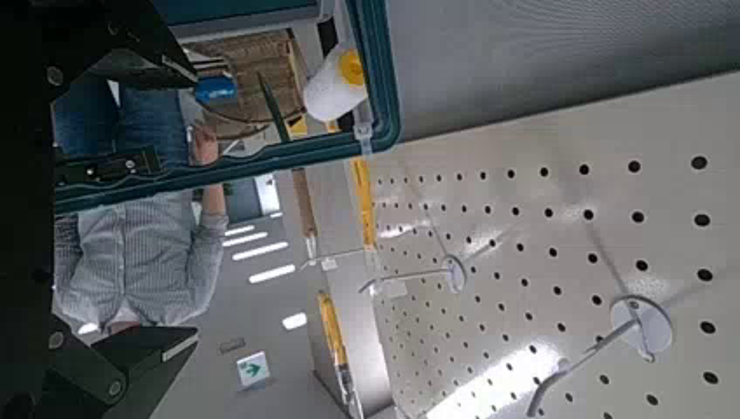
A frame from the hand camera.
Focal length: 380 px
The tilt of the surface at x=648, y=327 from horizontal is 8°.
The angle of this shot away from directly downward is 66°.
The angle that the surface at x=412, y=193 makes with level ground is 3°.
